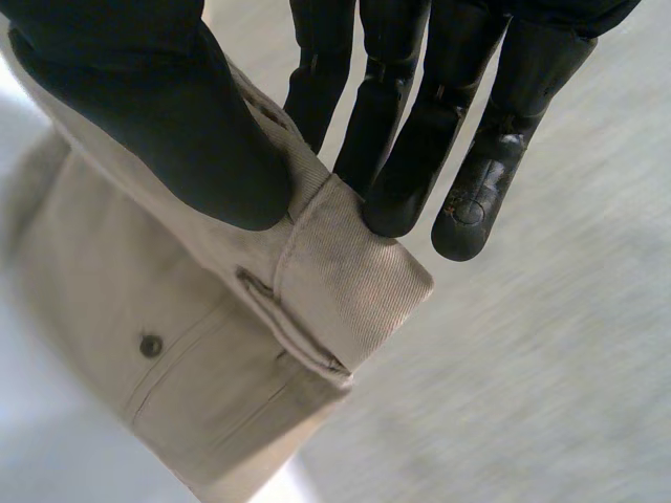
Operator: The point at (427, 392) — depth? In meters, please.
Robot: about 0.551 m
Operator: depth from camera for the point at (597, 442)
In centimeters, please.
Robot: about 50.5 cm
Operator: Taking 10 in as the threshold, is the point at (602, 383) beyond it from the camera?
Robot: yes
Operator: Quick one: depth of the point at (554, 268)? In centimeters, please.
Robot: about 52.6 cm
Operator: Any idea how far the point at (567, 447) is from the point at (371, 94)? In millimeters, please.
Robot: about 556 mm
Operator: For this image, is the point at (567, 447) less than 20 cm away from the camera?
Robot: no
